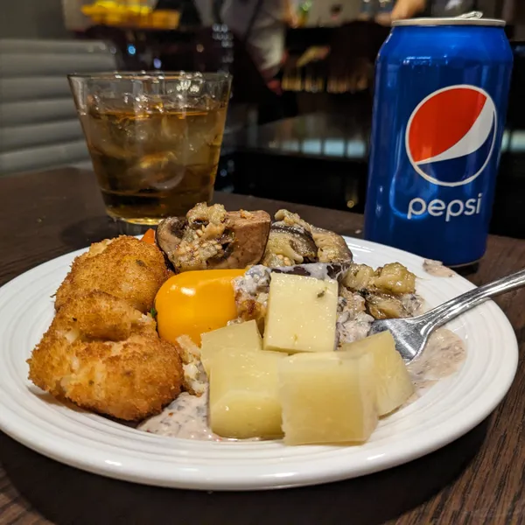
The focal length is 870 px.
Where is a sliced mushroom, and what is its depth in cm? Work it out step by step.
Location: (213, 238)
Edges: (157, 242), (268, 234)
Span in pixels = √((268 − 157)² + (242 − 234)²) = 111 px
Actual span ≈ 4.6 cm
Distance = focal length × actual span ÷ span in pixels = 870 × 4.6 ÷ 111 = 36.1 cm
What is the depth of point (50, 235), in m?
0.492
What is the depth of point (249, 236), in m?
0.357
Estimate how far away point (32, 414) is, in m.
0.272
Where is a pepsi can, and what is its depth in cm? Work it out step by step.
Location: (437, 136)
Edges: (423, 255), (451, 19)
Span in pixels = √((451 − 423)² + (255 − 19)²) = 238 px
Actual span ≈ 11.2 cm
Distance = focal length × actual span ÷ span in pixels = 870 × 11.2 ÷ 238 = 40.9 cm
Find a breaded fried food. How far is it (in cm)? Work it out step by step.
Location: (107, 358)
Edges: (44, 335), (180, 386)
Span in pixels = √((180 − 44)² + (386 − 335)²) = 145 px
Actual span ≈ 4.9 cm
Distance = focal length × actual span ÷ span in pixels = 870 × 4.9 ÷ 145 = 29.4 cm
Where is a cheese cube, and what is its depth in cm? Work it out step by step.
Location: (327, 398)
Edges: (279, 395), (374, 401)
Span in pixels = √((374 − 279)² + (401 − 395)²) = 95 px
Actual span ≈ 3.0 cm
Distance = focal length × actual span ÷ span in pixels = 870 × 3.0 ÷ 95 = 27.5 cm
